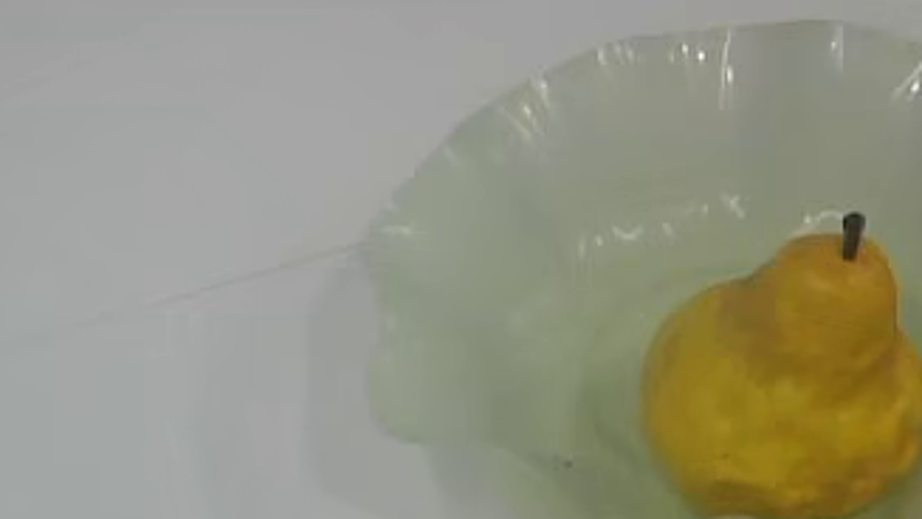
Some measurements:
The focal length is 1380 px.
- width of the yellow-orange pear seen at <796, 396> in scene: 7.1 cm
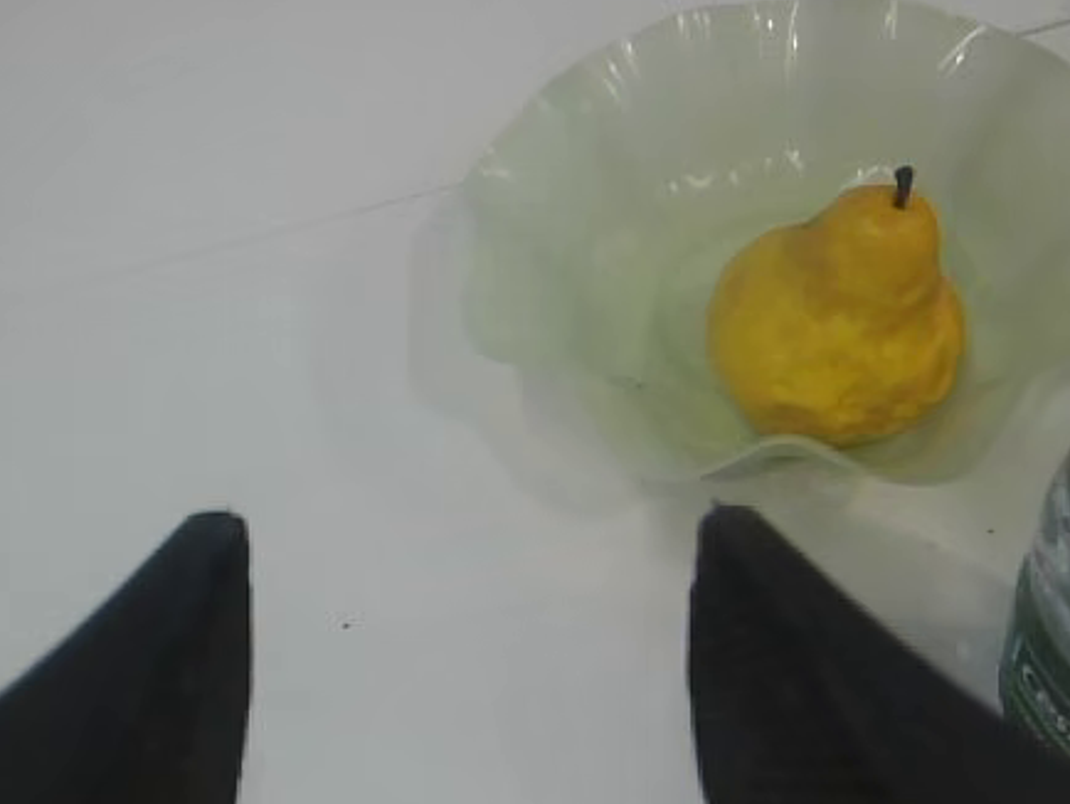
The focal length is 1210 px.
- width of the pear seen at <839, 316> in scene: 7.2 cm
